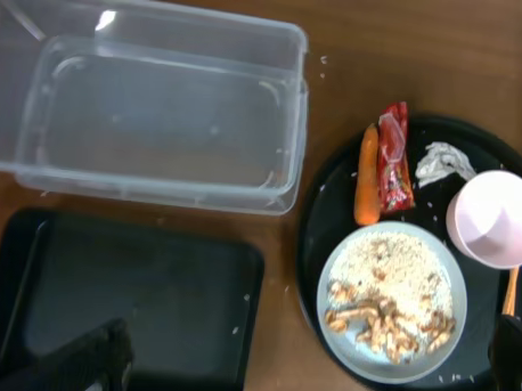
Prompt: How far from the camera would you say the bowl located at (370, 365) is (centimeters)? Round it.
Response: About 43 centimeters.

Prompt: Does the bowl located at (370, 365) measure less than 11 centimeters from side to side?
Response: No.

